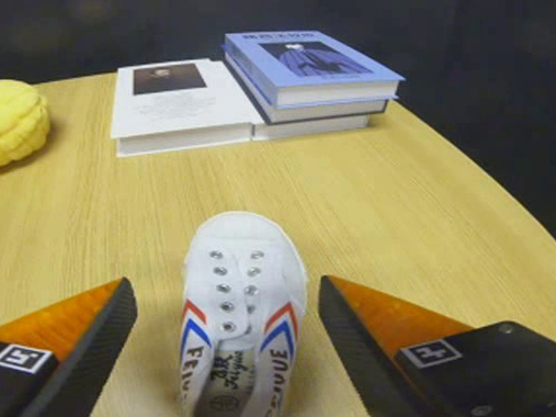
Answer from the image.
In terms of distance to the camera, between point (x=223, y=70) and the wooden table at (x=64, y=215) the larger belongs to point (x=223, y=70).
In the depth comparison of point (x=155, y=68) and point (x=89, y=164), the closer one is point (x=89, y=164).
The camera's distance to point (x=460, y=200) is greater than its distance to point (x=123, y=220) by 0.08 m.
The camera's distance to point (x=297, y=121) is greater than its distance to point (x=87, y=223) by 0.13 m.
